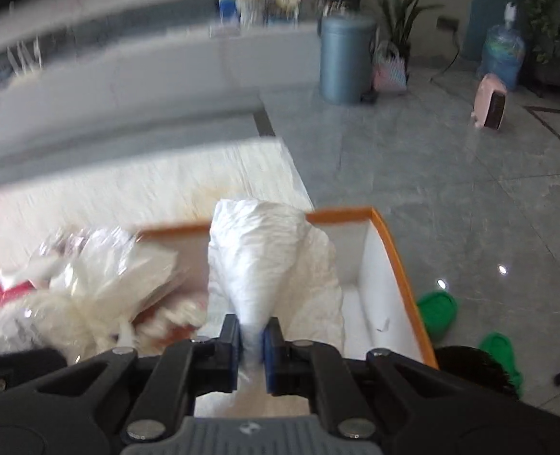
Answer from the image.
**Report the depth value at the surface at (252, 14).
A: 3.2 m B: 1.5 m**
B

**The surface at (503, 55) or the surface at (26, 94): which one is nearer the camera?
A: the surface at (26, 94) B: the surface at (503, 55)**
A

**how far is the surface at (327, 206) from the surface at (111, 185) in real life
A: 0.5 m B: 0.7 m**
B

